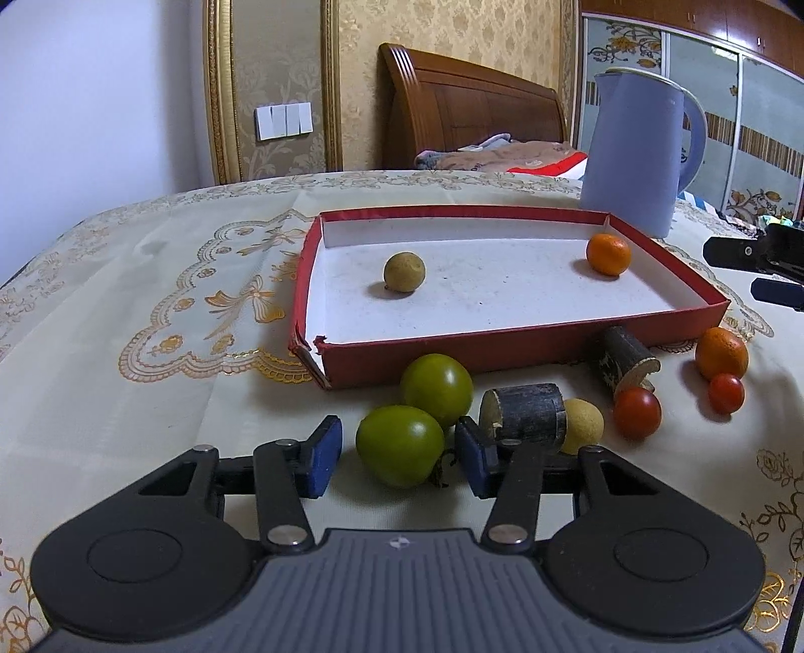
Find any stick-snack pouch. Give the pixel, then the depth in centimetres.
Not visible
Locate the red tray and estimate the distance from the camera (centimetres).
column 502, row 351, 19.1 cm
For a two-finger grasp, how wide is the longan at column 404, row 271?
3.0 cm
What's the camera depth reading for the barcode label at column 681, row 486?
Not found
